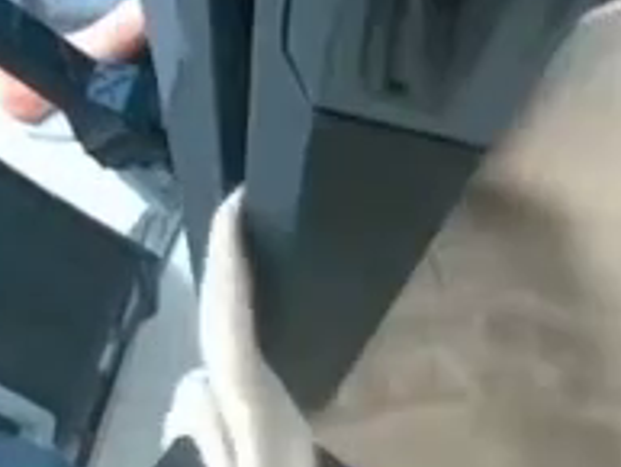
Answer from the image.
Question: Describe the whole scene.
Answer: This is a blurry, tilted close-up of dark grey angular panels running down the middle, with a wide beige surface that looks like fabric on the right. A pale, soft-looking strip curves up from the bottom beside the panels. On the left are a large dark panel, a bright floor-like area and what looks like part of a person near the top.

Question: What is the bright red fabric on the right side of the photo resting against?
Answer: The fabric-like surface on the right is beige, not red, and it lies beside a dark grey panel.

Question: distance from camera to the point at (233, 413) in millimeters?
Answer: 99 millimeters.

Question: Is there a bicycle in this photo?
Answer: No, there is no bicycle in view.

